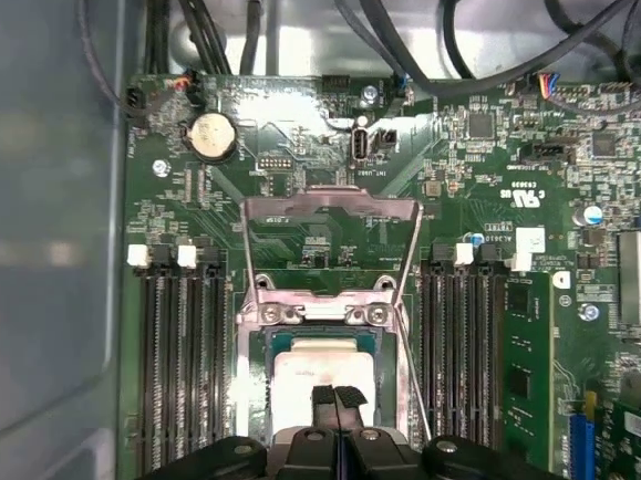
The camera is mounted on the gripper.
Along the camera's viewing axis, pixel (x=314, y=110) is 0.202 meters out.
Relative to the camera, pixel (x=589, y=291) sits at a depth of 0.203 meters.
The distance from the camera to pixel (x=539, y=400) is 0.170 meters.
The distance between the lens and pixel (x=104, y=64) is 0.180 meters.
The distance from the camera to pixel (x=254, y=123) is 0.200 meters.
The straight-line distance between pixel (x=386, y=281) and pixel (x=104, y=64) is 0.153 meters.
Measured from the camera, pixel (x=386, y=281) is 0.198 meters away.
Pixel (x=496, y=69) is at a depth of 0.220 meters.
